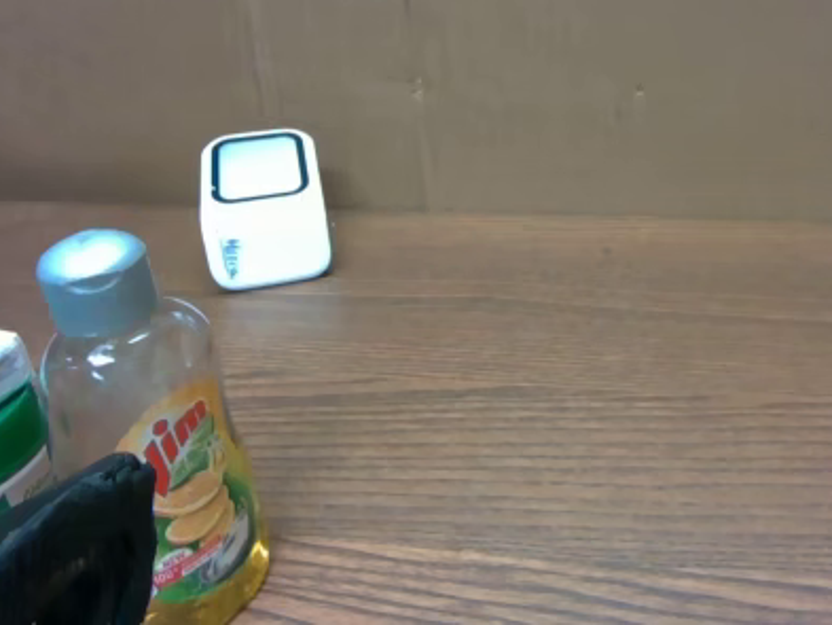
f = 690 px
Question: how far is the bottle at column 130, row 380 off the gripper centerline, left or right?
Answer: The arm's lateral step to align the jaws with the bottle at column 130, row 380 is 12.9 centimetres to the left.

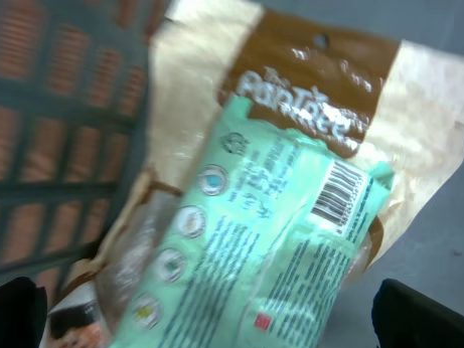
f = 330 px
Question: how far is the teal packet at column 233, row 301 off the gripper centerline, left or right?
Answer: The arm's lateral step to align the jaws with the teal packet at column 233, row 301 is 1.5 centimetres to the right.

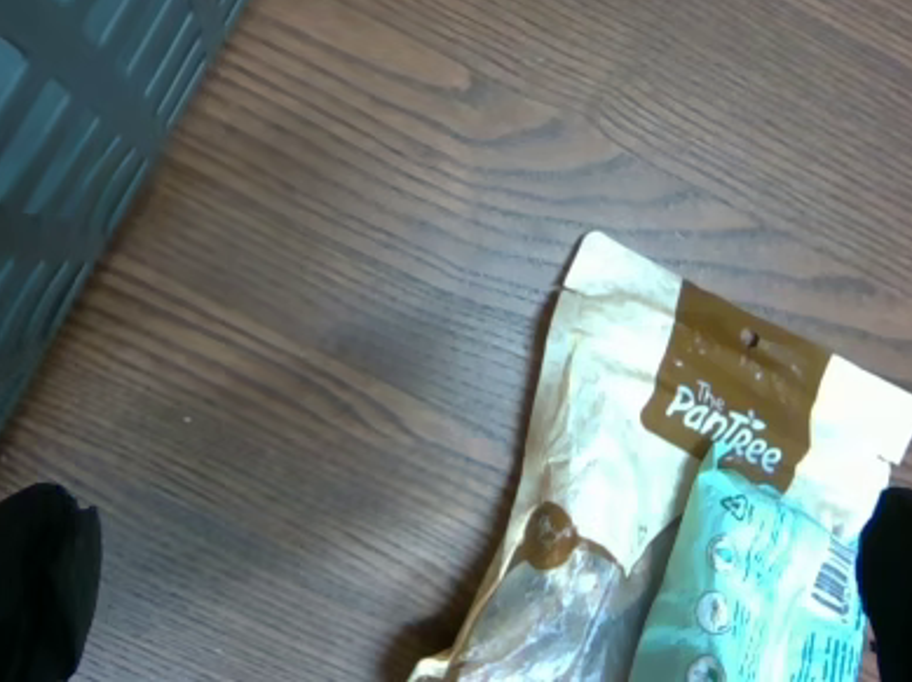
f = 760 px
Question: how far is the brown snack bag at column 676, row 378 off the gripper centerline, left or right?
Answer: The arm's lateral step to align the jaws with the brown snack bag at column 676, row 378 is 8.2 centimetres to the right.

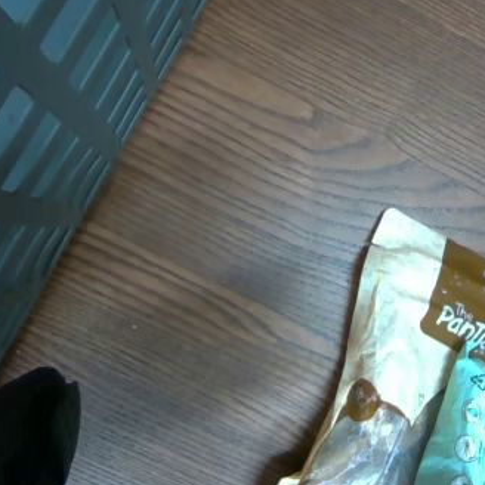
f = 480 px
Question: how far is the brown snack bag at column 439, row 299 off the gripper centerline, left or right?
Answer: The arm's lateral step to align the jaws with the brown snack bag at column 439, row 299 is 8.0 centimetres to the right.

